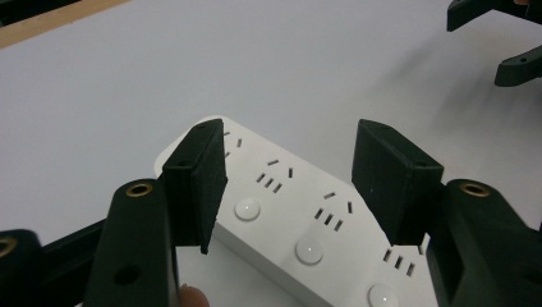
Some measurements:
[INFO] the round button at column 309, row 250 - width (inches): 0.6
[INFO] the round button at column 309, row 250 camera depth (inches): 5.9
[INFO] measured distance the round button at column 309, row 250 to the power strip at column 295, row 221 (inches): 0.7
